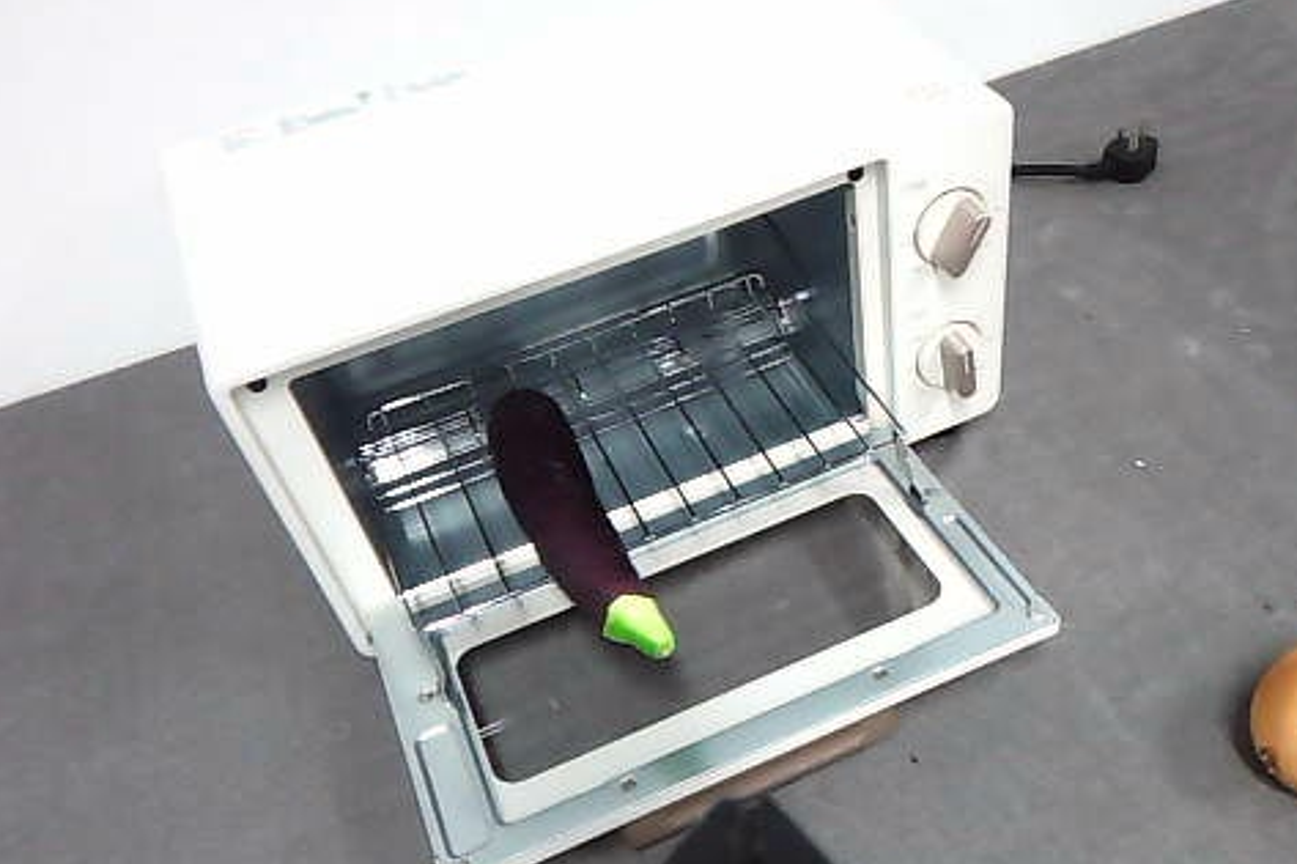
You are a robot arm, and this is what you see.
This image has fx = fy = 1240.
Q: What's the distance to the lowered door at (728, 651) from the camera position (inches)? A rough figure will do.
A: 25 in
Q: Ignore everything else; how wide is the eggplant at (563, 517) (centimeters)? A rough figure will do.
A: 3 cm
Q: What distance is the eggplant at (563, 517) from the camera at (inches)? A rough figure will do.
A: 21 in
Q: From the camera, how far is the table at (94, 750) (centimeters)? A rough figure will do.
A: 64 cm
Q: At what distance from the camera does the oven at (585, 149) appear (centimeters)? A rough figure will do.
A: 57 cm
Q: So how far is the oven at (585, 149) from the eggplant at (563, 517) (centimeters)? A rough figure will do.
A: 17 cm
